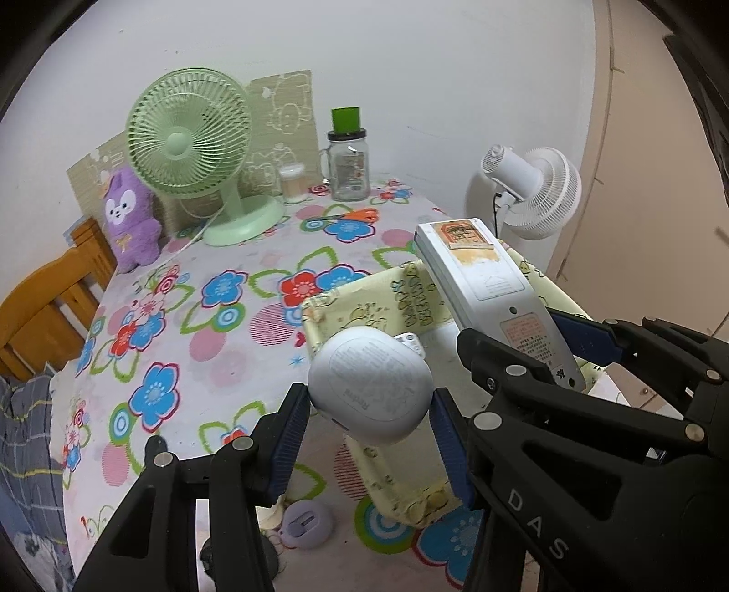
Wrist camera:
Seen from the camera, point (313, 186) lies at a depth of 58.8 cm.
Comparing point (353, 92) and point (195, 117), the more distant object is point (353, 92).
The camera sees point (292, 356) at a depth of 28.1 cm.
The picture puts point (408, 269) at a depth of 21.3 cm.
